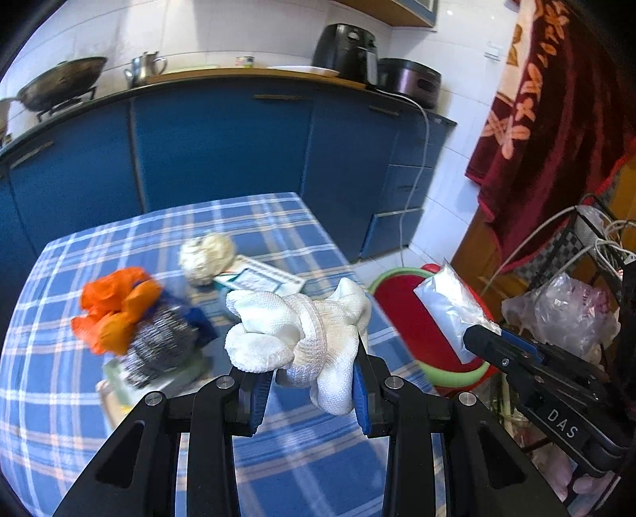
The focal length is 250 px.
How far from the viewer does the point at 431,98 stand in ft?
2.52

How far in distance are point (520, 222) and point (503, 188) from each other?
0.20 metres

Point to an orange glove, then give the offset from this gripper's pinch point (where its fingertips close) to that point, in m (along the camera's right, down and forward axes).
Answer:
(115, 306), offset (-0.171, -0.005, 0.032)

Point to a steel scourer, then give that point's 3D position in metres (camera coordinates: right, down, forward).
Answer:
(158, 350), at (-0.105, 0.054, 0.138)

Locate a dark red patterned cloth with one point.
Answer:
[557,119]

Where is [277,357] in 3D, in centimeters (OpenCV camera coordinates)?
(-1.2, 3.0, 8.3)

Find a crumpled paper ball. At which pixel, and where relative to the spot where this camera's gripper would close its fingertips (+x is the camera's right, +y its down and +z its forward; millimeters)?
(207, 256), offset (-109, -51, 109)

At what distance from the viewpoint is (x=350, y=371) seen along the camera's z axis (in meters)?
0.09

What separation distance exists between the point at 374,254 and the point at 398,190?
0.36m

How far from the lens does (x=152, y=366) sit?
5.34 inches

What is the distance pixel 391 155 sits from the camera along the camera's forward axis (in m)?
0.84

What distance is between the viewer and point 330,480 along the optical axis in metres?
0.14

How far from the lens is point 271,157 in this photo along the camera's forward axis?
0.61 meters

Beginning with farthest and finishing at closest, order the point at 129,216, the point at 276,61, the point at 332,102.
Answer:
the point at 276,61, the point at 332,102, the point at 129,216

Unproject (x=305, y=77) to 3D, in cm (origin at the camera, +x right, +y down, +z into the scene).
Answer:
(-1.8, -48.9, 47.6)

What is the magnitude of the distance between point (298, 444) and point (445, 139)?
4.207 ft

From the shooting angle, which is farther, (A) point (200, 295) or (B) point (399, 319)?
(B) point (399, 319)

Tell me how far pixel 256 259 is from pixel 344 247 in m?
0.78

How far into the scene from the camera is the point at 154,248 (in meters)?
0.30

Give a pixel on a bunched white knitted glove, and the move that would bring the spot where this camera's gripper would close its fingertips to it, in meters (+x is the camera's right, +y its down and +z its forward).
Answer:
(301, 334), offset (-0.004, -0.011, -0.040)

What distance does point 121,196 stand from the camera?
0.44 meters

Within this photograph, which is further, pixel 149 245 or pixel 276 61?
pixel 276 61

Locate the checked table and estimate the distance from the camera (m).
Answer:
(254, 457), 0.145 m
